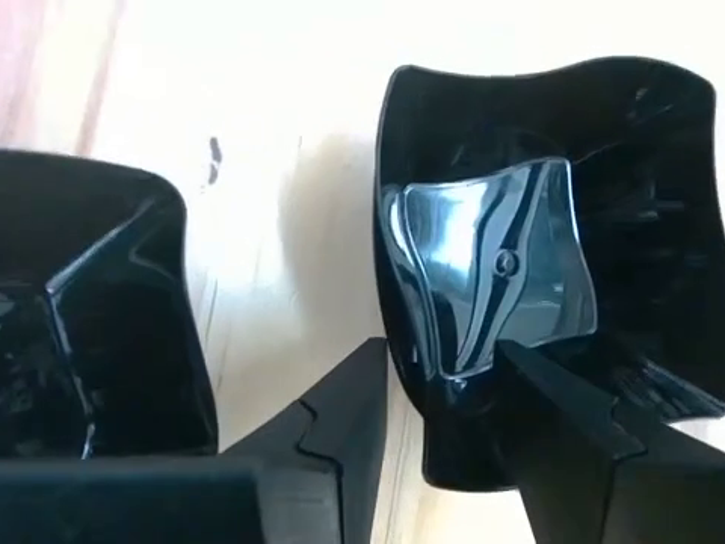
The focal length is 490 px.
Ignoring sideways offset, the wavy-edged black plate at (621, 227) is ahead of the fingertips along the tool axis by 2 centimetres.
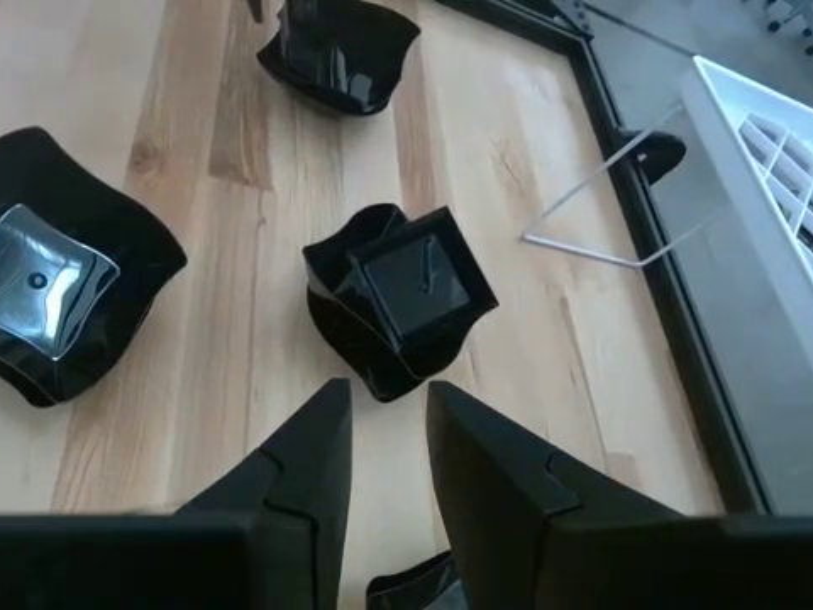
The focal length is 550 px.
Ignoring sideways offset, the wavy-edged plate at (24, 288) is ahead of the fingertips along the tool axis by 13 centimetres.
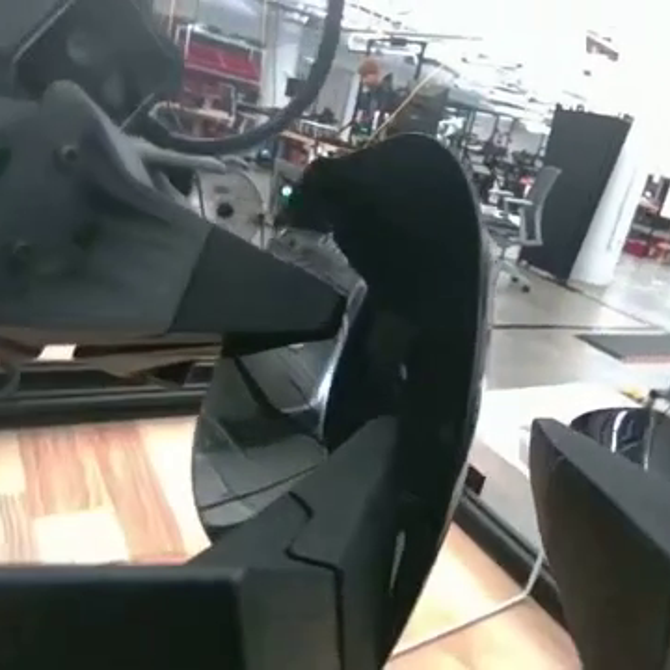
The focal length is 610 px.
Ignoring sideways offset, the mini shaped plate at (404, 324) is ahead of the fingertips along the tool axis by 3 centimetres.
